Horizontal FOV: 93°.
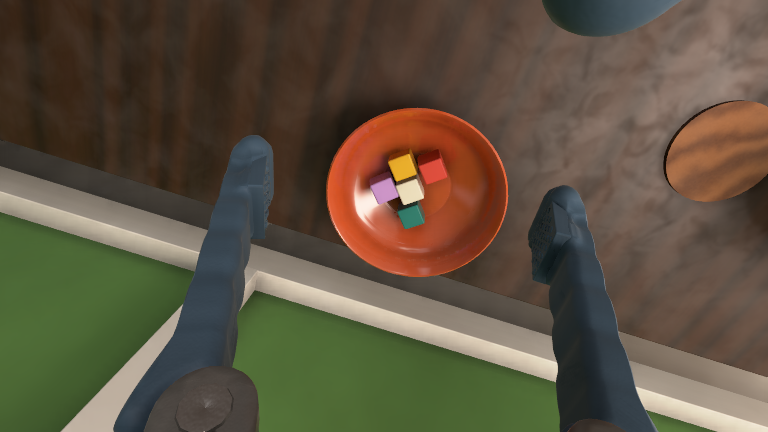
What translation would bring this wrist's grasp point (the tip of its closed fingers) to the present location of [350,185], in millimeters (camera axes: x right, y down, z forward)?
(-47, -21, 223)

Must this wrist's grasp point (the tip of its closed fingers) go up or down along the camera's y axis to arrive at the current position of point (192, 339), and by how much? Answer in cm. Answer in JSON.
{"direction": "down", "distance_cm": 3.9}

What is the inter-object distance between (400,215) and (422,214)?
2.4 cm

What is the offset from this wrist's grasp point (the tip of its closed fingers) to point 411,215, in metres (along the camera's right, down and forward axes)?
(0.019, 0.012, 0.217)

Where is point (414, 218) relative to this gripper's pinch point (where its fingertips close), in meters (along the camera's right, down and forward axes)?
(0.022, 0.015, 0.218)

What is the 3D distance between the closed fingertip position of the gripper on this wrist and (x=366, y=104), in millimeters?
231

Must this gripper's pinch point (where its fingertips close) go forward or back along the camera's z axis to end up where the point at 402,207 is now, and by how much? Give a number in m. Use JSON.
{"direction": "forward", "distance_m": 0.221}

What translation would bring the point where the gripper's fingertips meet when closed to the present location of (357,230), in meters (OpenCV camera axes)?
(-0.040, 0.029, 0.233)

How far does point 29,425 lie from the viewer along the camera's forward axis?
31.7 centimetres

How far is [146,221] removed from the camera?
54.9 cm

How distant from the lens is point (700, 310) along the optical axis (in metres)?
0.44

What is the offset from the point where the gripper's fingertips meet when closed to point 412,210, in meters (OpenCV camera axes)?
(0.020, 0.007, 0.214)

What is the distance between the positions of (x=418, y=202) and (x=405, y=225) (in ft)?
0.09

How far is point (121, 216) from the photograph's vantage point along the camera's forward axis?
1.782 ft

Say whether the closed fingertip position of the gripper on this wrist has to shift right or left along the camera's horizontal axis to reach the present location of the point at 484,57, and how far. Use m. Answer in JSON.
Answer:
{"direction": "right", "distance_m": 0.085}

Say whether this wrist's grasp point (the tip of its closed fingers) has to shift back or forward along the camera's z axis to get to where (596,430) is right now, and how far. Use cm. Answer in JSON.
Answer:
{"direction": "back", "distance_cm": 10.3}

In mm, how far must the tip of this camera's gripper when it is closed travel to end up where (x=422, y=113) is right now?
178

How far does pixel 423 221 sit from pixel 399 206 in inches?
1.24

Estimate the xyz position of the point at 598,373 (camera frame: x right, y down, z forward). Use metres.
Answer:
(0.052, 0.038, 0.089)

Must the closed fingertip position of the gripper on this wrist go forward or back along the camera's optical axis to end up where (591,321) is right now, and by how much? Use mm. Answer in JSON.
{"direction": "back", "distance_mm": 72}
